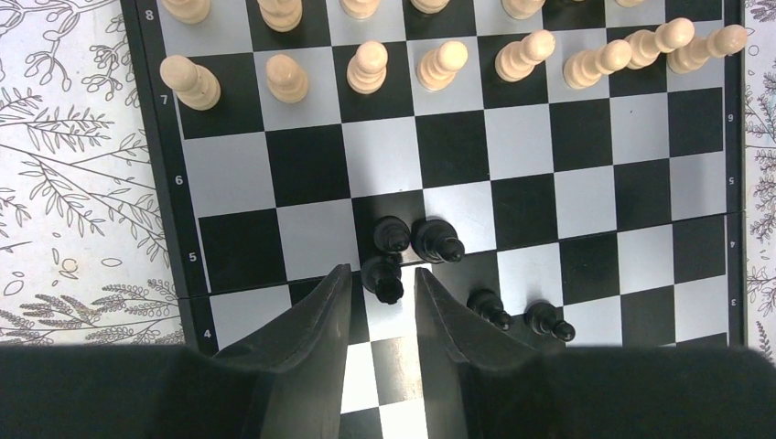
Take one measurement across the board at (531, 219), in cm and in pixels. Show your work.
Physical size: about 27.9 cm
Opposite edges: (164, 219), (741, 219)
Size in pixels = 741 - 164 = 577 px
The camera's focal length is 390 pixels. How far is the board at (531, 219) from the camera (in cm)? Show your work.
Depth = focal length * physical size / size in pixels = 390 * 27.9 / 577 = 18.9 cm
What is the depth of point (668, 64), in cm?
18.7
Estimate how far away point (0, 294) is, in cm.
16.6
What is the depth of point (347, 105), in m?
0.165
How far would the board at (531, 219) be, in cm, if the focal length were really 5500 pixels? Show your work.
Depth = focal length * physical size / size in pixels = 5500 * 27.9 / 577 = 265.9 cm
